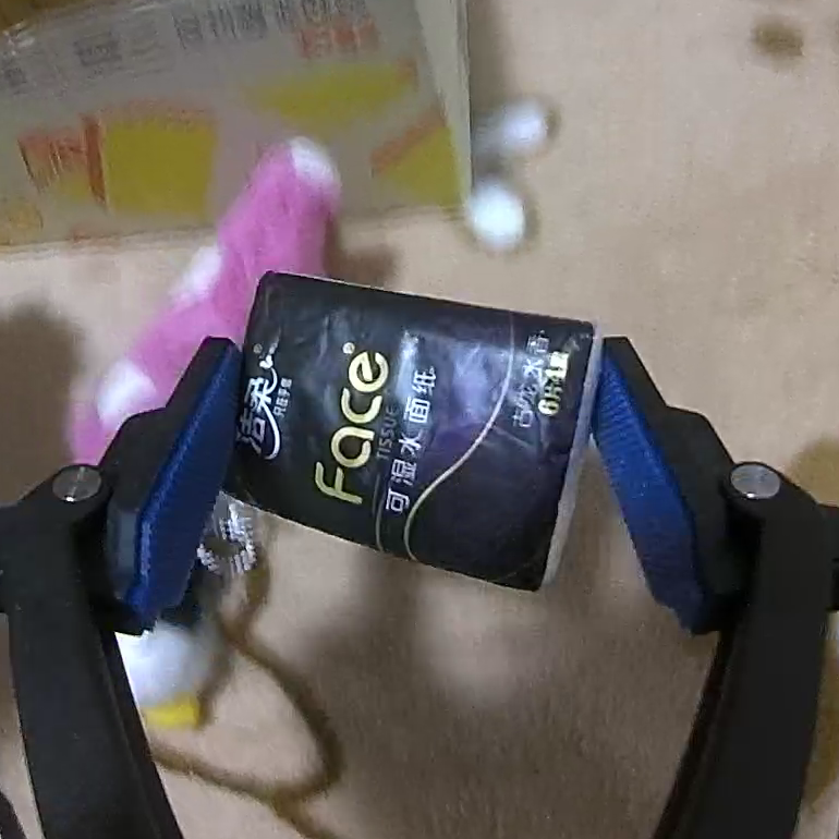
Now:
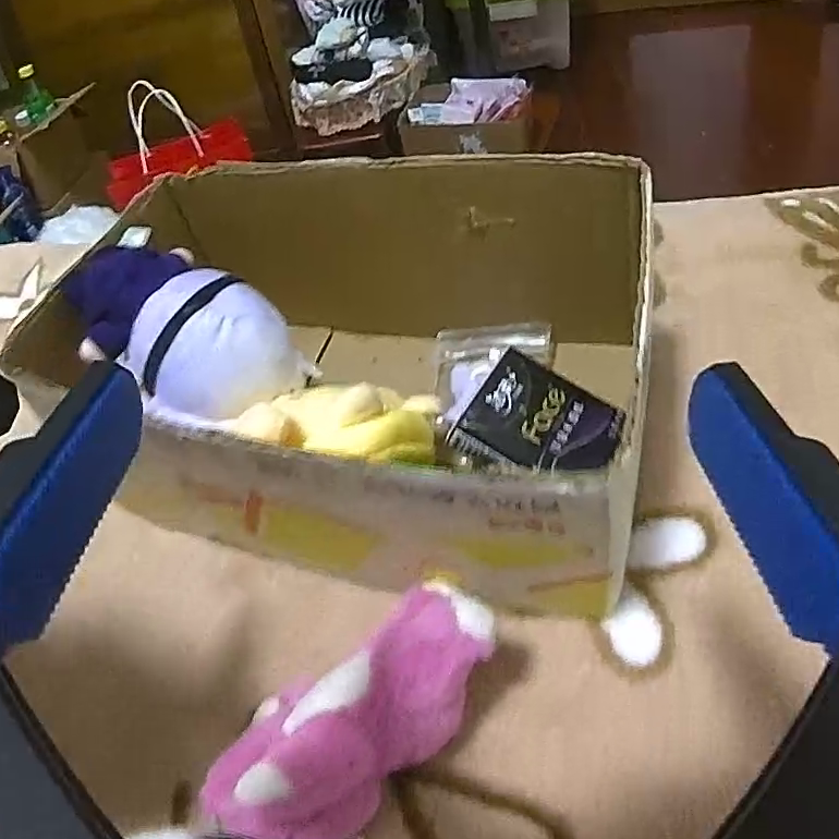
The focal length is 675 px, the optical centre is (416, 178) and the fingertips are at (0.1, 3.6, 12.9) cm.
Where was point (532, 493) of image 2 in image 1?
out of view
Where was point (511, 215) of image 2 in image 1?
out of view
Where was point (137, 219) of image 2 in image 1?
out of view
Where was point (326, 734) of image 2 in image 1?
[179, 317]
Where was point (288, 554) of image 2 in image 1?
[139, 220]
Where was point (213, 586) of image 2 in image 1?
[80, 285]
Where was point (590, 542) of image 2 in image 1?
[408, 53]
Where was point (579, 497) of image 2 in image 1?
out of view
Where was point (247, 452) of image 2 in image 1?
[67, 38]
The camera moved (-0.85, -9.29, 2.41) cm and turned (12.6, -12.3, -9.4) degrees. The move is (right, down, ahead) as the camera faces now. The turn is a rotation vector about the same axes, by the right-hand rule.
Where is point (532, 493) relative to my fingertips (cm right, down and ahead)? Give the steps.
Match in image 1: out of view, so can't triangulate
Depth ≈ 15.3 cm
Right of the camera ≈ 2.9 cm
Down from the camera ≈ 7.8 cm
Offset = (right, down, depth) - fingertips = (2.9, 7.8, 15.3) - (0.1, 3.6, 12.9) = (2.8, 4.2, 2.4) cm
Between the fingers? no
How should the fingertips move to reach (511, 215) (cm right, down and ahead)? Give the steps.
Match in image 1: out of view, so can't triangulate
Depth ≈ 28.4 cm
Right of the camera = (x - centre x) * depth / focal length = (511 - 416) * 28.4 / 675 = 4.0 cm
Down from the camera = (y - centre y) * depth / focal length = (215 - 178) * 28.4 / 675 = 1.6 cm
Offset = (right, down, depth) - fingertips = (4.0, 1.6, 28.4) - (0.1, 3.6, 12.9) = (3.9, -2.0, 15.5) cm
Between the fingers? no
